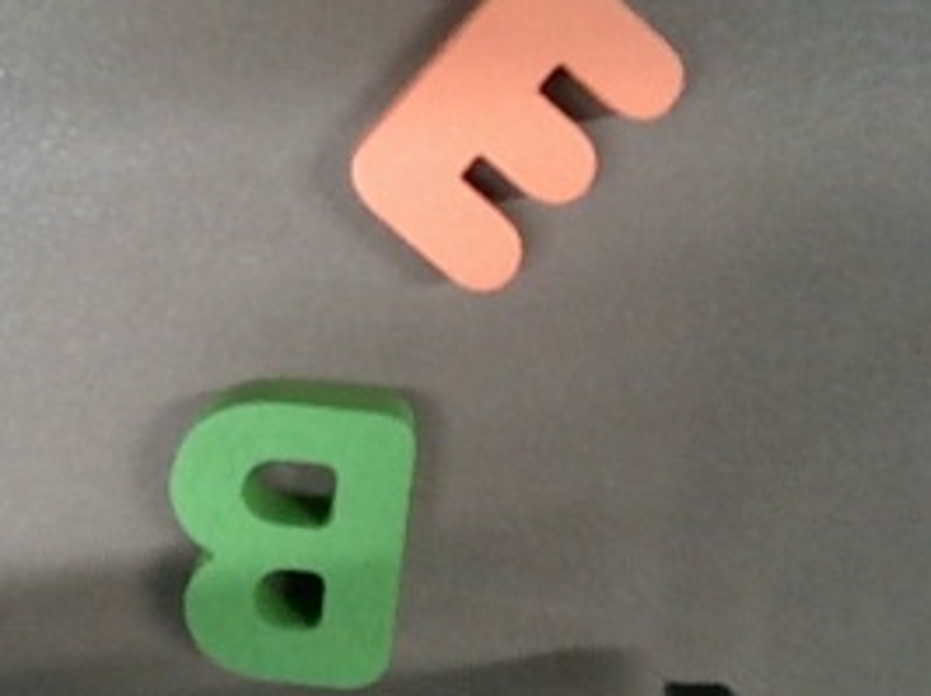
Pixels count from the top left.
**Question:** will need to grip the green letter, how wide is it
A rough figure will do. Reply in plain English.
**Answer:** The width across the green letter works out to 1 inch.

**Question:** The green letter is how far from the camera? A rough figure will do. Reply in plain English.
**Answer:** In this image, the depth of the green letter is roughly 6 inches.

